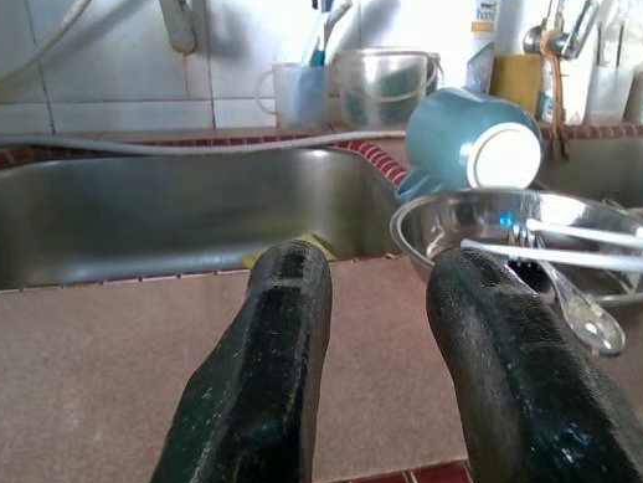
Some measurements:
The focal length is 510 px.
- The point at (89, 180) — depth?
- About 54.5 cm.
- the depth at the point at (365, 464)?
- 15.7 cm.
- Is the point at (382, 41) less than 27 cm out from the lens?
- No
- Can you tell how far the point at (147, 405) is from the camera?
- 18.3 cm.
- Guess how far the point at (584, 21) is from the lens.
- About 58.9 cm from the camera.
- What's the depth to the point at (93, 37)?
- Looks like 56.9 cm.
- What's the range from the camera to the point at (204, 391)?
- I'd say 6.3 cm.
